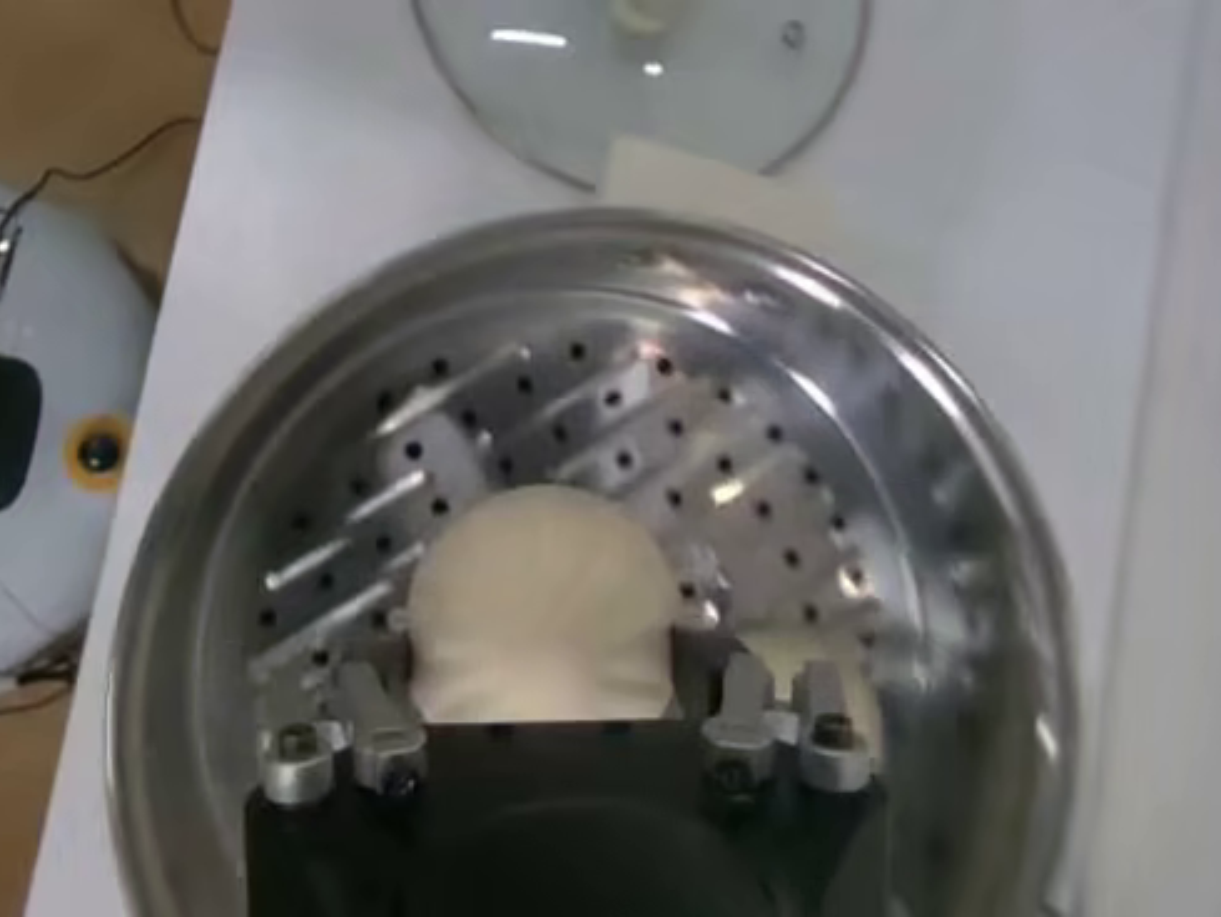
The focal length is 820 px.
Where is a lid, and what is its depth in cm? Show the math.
Position in the image: (718, 100)
Opposite edges: (457, 93), (843, 93)
Apparent span = 843 - 457 = 386 px
Actual span ~ 23.7 cm
Distance from the camera = focal length * actual span / apparent span = 820 * 23.7 / 386 = 50.3 cm
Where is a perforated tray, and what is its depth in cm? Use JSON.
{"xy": [541, 412], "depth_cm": 32.0}
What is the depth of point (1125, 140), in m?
0.529
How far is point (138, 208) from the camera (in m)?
1.214
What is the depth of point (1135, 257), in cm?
52.5
